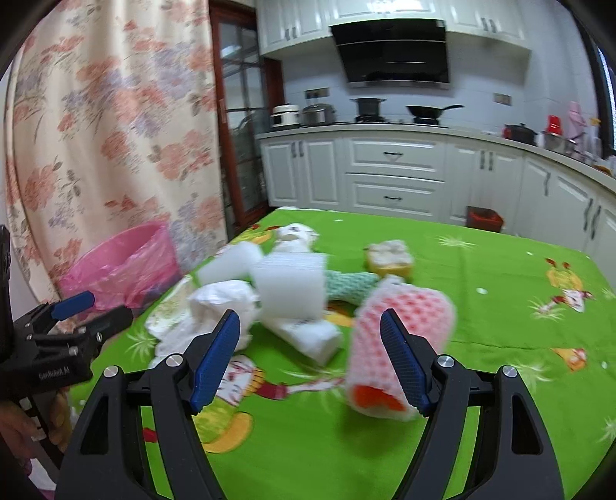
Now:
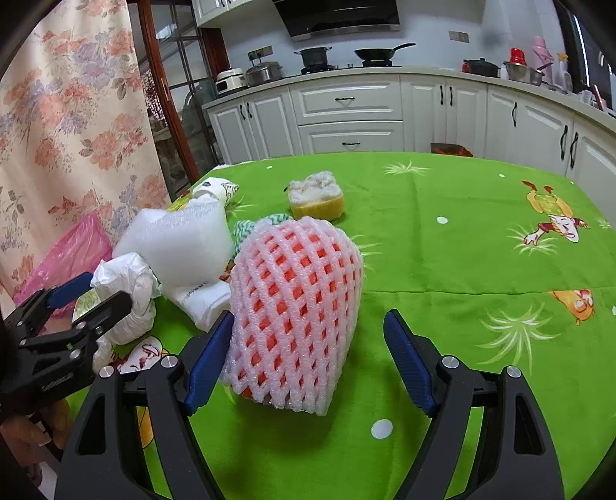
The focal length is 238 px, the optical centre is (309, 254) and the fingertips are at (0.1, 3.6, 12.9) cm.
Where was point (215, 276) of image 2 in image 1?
[320, 315]
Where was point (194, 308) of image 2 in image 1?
[304, 338]
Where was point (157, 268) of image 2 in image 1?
[267, 299]
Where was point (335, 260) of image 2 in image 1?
[442, 320]
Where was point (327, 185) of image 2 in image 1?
[401, 253]
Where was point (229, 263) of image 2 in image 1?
[326, 305]
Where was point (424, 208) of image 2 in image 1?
[470, 280]
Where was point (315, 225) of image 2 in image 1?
[428, 294]
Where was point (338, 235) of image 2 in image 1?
[443, 302]
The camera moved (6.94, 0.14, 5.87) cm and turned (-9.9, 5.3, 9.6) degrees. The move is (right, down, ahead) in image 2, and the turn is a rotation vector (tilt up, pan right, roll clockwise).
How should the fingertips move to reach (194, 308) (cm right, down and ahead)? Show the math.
Match in image 1: (304, 338)
Lens distortion: too large to triangulate
Estimated depth: about 15.4 cm
Right of the camera: about -8.3 cm
Down from the camera: about 3.9 cm
Offset = (right, down, depth) - fingertips = (-8.3, 3.9, 15.4) - (0.1, 3.6, 12.9) = (-8.4, 0.3, 2.5) cm
Between the fingers? no
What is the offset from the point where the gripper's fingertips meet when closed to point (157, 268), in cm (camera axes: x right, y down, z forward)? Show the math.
Match in image 1: (267, 299)
Lens distortion: too large to triangulate
Estimated depth: about 16.9 cm
Right of the camera: about -12.6 cm
Down from the camera: about 1.2 cm
Offset = (right, down, depth) - fingertips = (-12.6, 1.2, 16.9) - (0.1, 3.6, 12.9) = (-12.7, -2.4, 4.0) cm
Between the fingers? no
